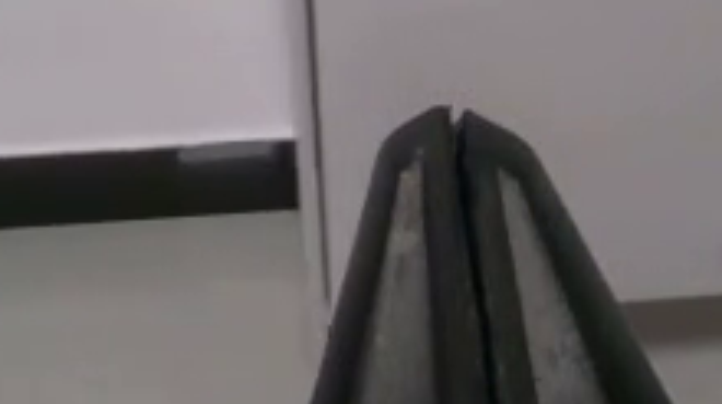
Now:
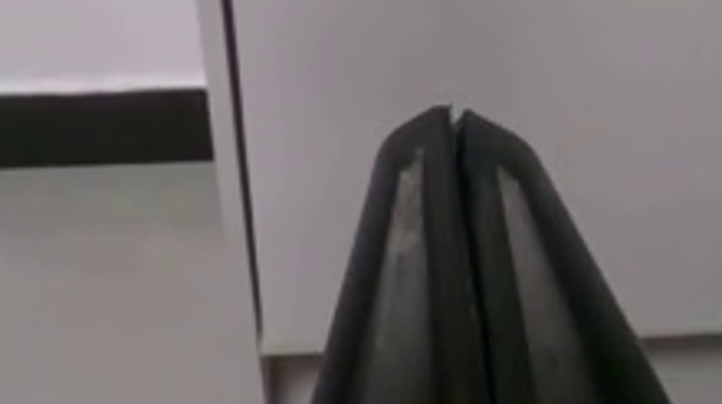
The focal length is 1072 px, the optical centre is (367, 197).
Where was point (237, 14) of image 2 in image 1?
out of view
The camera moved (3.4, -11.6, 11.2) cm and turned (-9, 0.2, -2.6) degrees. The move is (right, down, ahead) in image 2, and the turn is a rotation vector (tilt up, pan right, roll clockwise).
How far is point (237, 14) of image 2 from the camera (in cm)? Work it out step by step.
In image 1: out of view, so can't triangulate
Depth by eye ≈ 40.7 cm
